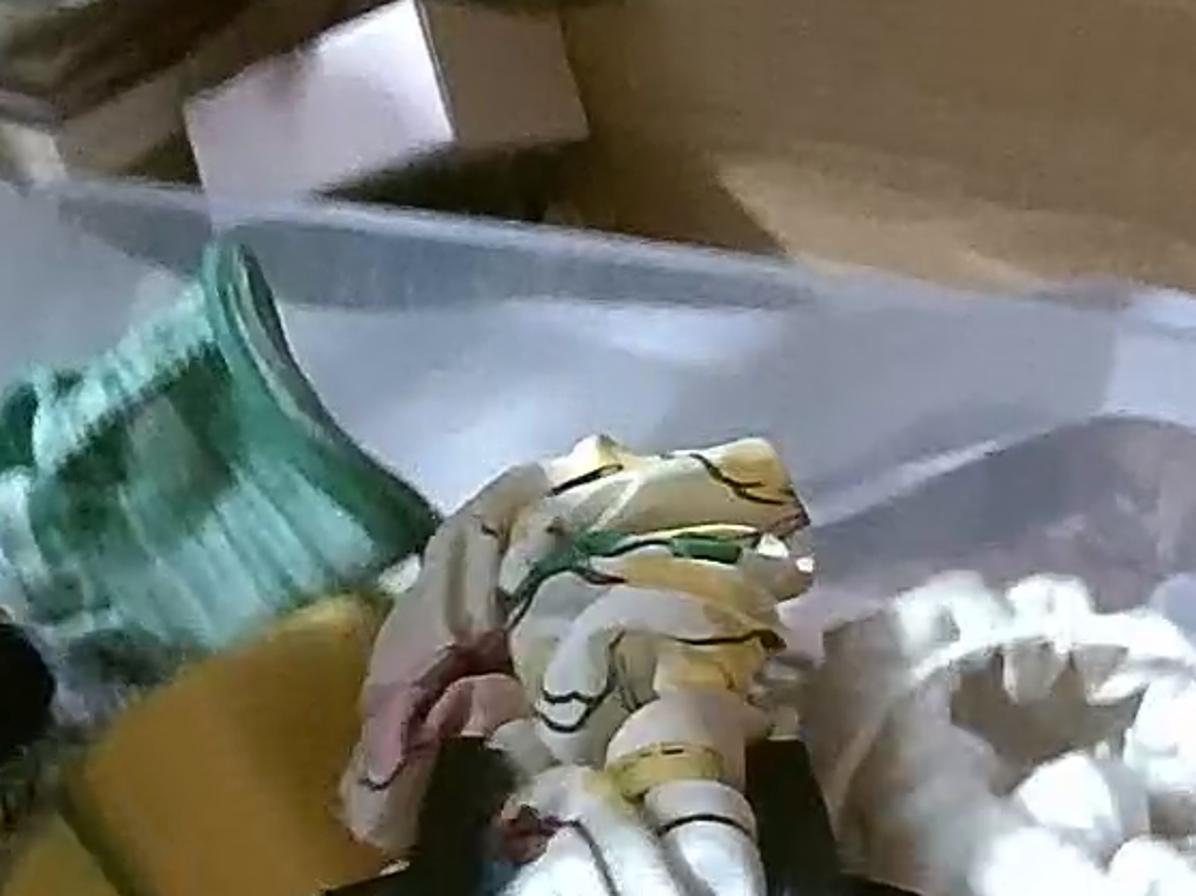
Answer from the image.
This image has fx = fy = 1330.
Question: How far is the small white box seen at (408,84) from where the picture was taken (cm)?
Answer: 27.8

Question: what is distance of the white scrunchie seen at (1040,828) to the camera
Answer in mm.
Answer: 118

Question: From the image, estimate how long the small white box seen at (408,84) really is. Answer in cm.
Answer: 9.5

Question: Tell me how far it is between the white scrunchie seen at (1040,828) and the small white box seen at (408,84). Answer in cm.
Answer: 21.5

